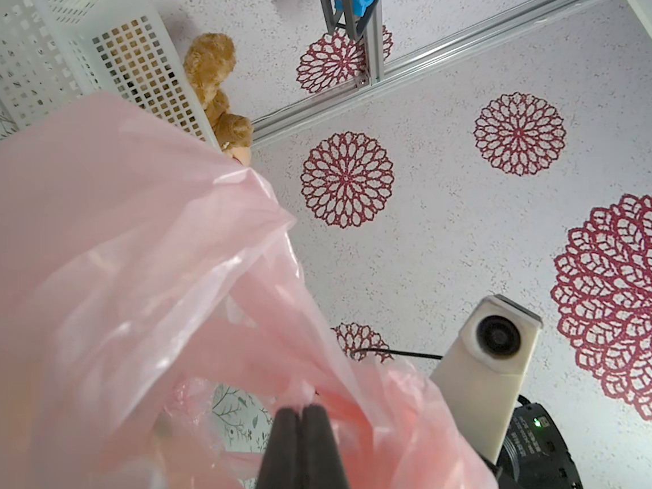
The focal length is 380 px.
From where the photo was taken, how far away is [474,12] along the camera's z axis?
29.28 inches

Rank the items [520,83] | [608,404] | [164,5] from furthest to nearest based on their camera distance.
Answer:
[520,83]
[608,404]
[164,5]

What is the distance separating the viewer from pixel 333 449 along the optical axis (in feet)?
0.254

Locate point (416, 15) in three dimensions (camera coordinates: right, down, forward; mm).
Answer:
(169, -407, 697)

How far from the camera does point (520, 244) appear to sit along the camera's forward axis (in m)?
0.769

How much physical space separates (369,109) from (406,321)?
446mm

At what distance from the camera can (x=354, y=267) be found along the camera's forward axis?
2.708 feet

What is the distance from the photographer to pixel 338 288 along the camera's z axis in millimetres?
826

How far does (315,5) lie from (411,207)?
416 millimetres

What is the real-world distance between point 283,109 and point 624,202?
702 mm

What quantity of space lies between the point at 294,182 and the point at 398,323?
367 millimetres

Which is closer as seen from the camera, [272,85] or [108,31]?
[108,31]

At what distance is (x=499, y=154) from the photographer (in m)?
0.798

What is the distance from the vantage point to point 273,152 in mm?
893

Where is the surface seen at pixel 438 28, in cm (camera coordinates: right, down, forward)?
(22.7, -41.3, 75.3)

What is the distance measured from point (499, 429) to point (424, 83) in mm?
777

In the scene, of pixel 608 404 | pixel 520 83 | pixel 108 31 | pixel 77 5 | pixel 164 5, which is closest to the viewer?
pixel 77 5

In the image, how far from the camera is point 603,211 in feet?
2.448

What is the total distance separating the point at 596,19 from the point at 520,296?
0.570 meters

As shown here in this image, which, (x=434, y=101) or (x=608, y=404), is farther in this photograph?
(x=434, y=101)

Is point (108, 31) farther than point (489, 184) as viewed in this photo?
No

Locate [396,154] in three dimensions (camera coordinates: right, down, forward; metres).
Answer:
(0.154, -0.189, 0.839)

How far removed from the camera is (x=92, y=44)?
458 millimetres
